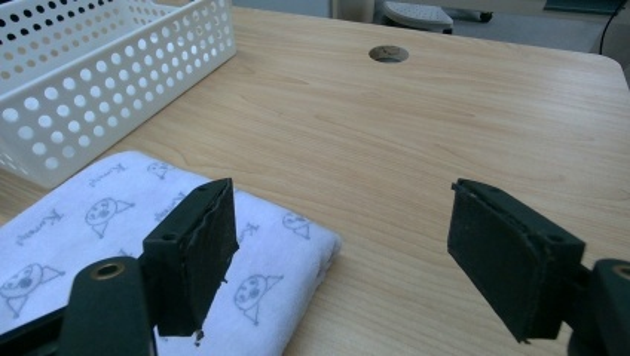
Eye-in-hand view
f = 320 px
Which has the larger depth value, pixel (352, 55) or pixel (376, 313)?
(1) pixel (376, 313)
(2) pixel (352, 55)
2
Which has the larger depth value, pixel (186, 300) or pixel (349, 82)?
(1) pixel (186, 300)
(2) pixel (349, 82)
2
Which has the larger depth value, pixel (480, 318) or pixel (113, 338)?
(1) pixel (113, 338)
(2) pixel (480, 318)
2
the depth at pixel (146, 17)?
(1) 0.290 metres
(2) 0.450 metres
2
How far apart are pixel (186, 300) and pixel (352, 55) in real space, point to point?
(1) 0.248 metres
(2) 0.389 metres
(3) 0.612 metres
2
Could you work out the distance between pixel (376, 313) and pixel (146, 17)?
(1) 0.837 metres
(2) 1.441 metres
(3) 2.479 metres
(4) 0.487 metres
4
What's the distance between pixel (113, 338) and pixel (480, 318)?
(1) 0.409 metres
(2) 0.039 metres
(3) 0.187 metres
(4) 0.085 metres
3
